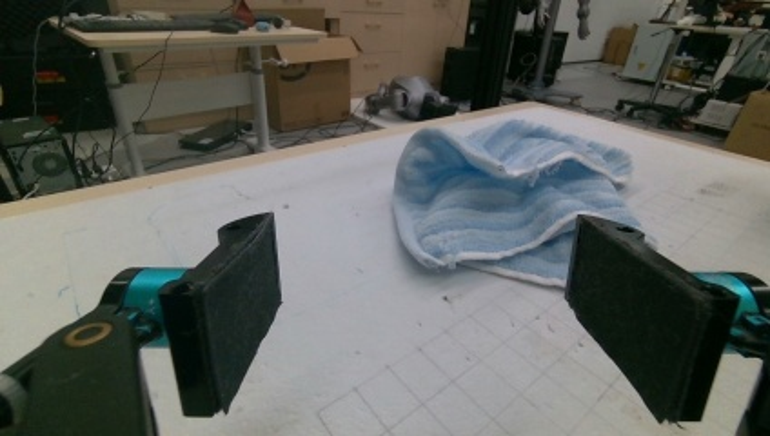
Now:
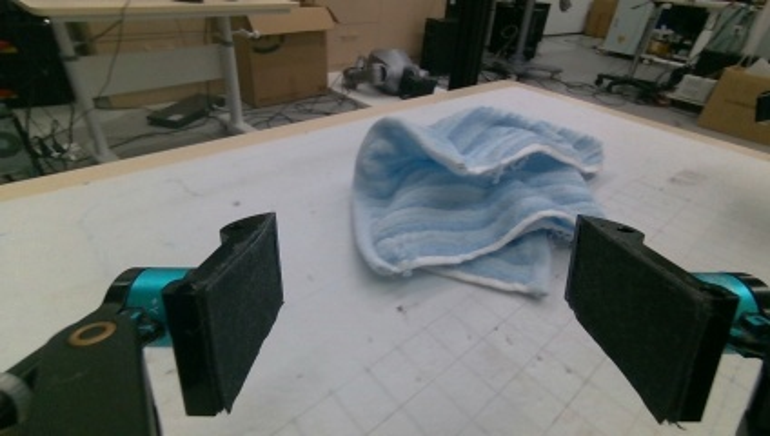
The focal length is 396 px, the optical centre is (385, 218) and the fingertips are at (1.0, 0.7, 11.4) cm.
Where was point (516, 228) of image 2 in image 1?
[552, 227]
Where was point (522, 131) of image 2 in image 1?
[552, 142]
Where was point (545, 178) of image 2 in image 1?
[577, 186]
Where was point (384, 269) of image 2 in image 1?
[429, 262]
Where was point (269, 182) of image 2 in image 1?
[315, 188]
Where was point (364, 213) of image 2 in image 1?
[406, 215]
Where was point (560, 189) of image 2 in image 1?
[592, 195]
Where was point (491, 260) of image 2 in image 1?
[529, 258]
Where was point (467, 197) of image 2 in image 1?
[504, 200]
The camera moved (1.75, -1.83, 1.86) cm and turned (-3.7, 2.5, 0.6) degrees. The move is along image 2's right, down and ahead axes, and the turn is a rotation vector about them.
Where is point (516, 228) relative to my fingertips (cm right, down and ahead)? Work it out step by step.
In image 1: (552, 227)
Lens distortion: small
Without the rotation = (552, 227) rotated by (3.7, -2.5, -0.6) degrees = (532, 200)
Parallax in y = 200 − 228 = -28 px
Pixels from centre = 200 − 218 = -18 px
Depth = (focal length × move down − pixels from centre × move ahead) / parallax = (396 × (-1.83) − (-18) × 1.86) / (-28) = (-724.68 − (-33.48)) / (-28) = -691.2 / (-28) = 24.7 cm
Right of the camera = (x − centre x) × depth / focal length = (516 − 385) × 24.7 / 396 = 8.2 cm
Down from the camera = (y − centre y) × depth / focal length = (228 − 218) × 24.7 / 396 = 0.6 cm
From the fingertips = (right, down, depth) − fingertips = (8.2, 0.6, 24.7) − (1.0, 0.7, 11.4) = (7.2, -0.1, 13.3) cm
Is that point where the fingertips would close? no
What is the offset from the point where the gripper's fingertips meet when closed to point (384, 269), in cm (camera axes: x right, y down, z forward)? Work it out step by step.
In image 1: (429, 262)
Lens distortion: small
Without the rotation = (429, 262) rotated by (3.7, -2.5, -0.6) degrees = (412, 236)
Parallax in y = 236 − 269 = -33 px
Pixels from centre = 236 − 218 = 18 px
Depth = (focal length × move down − pixels from centre × move ahead) / parallax = (396 × (-1.83) − 18 × 1.86) / (-33) = (-724.68 − 33.48) / (-33) = -758.16 / (-33) = 23.0 cm
Right of the camera = (x − centre x) × depth / focal length = (384 − 385) × 23.0 / 396 = -0.1 cm
Down from the camera = (y − centre y) × depth / focal length = (269 − 218) × 23.0 / 396 = 3.0 cm
From the fingertips = (right, down, depth) − fingertips = (-0.1, 3.0, 23.0) − (1.0, 0.7, 11.4) = (-1.1, 2.3, 11.6) cm
Is that point where the fingertips would close? no
